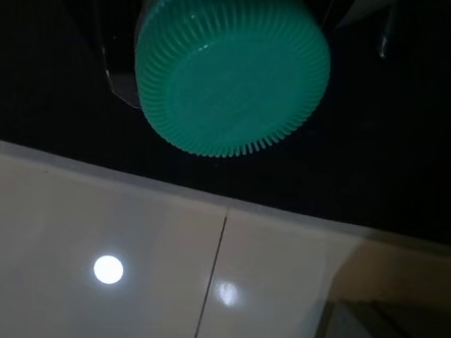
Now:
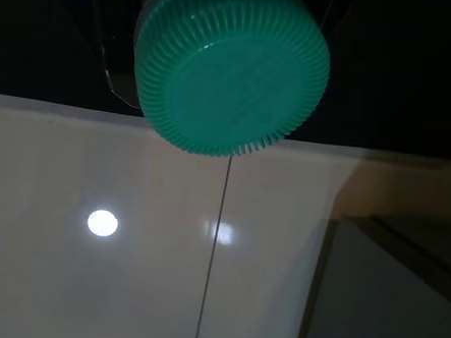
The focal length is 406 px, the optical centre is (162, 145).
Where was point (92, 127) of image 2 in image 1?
[85, 181]
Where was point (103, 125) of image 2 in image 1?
[97, 180]
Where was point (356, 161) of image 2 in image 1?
[358, 240]
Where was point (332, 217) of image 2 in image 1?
[329, 298]
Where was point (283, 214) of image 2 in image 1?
[277, 289]
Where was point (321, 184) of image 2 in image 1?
[319, 262]
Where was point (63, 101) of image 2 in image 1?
[59, 152]
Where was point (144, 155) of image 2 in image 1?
[135, 214]
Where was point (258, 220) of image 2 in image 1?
[249, 293]
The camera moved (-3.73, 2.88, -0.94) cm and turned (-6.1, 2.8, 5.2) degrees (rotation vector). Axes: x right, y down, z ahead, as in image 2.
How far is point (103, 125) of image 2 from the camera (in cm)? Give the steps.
Match in image 1: (97, 180)
Lens distortion: small
Without the rotation = (97, 180) rotated by (6.1, -2.8, -5.2) degrees = (78, 144)
Disparity in x = 78 - 103 = -25 px
Pixels from centre = 78 - 162 = -84 px
Depth = (focal length * move right - pixels from centre * move ahead) / disparity = (406 * (-3.73) - (-84) * (-0.94)) / (-25) = (-1514.38 - 78.96) / (-25) = -1593.34 / (-25) = 63.7 cm
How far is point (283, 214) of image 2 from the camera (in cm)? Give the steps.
Match in image 1: (277, 289)
Lens distortion: small
Without the rotation = (277, 289) rotated by (6.1, -2.8, -5.2) degrees = (263, 231)
Disparity in x = 263 - 283 = -20 px
Pixels from centre = 263 - 162 = 101 px
Depth = (focal length * move right - pixels from centre * move ahead) / disparity = (406 * (-3.73) - 101 * (-0.94)) / (-20) = (-1514.38 - (-94.94)) / (-20) = -1419.44 / (-20) = 71.0 cm
